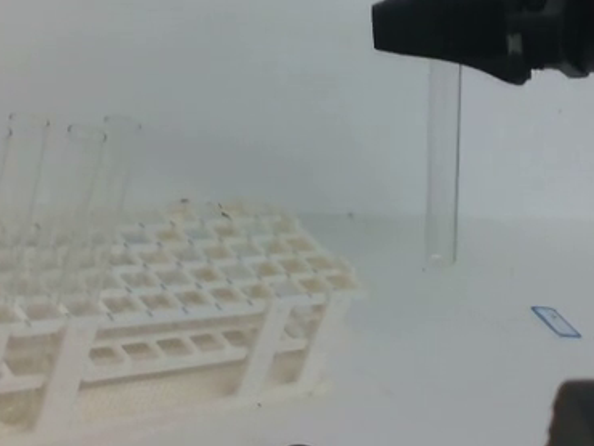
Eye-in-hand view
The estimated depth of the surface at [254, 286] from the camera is 0.487 m.
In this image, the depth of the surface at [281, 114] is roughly 0.709 m.
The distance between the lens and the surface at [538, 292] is 0.791 m.
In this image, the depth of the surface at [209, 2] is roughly 0.635 m.
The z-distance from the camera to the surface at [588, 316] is 0.778 m.
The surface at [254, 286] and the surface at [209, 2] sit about 0.234 m from each other.
